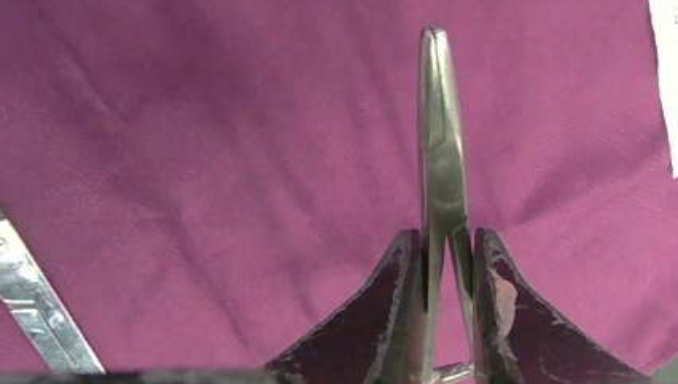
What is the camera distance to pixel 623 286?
0.288m

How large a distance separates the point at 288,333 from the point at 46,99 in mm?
98

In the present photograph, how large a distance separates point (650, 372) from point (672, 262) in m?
0.055

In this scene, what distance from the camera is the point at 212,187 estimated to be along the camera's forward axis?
0.187 m

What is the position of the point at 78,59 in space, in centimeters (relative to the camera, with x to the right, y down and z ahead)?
(-5.6, -2.9, 16.1)

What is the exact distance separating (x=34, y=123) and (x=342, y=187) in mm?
80

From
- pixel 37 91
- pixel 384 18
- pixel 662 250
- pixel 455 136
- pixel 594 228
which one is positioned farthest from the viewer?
pixel 662 250

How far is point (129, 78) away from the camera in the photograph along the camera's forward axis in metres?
0.167

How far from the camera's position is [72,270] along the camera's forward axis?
0.182 metres

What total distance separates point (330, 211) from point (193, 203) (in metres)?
0.039

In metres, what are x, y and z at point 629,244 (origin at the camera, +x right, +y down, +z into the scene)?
(0.122, 0.023, 0.276)

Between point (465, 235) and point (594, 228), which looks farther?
point (594, 228)

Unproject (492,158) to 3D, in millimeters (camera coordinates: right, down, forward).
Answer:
(51, -11, 222)

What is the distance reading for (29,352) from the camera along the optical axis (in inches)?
7.36

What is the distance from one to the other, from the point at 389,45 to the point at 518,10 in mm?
44

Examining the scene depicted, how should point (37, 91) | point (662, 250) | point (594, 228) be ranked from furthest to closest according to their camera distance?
point (662, 250) > point (594, 228) > point (37, 91)

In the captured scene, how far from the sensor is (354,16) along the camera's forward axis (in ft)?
0.596

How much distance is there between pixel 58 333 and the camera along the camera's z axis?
7.39 inches

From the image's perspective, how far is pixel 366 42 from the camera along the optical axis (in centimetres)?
18.6

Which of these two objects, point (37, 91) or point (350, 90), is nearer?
point (37, 91)

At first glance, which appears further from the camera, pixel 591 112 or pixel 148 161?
pixel 591 112

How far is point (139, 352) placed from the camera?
0.200 metres

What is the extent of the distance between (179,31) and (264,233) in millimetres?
61
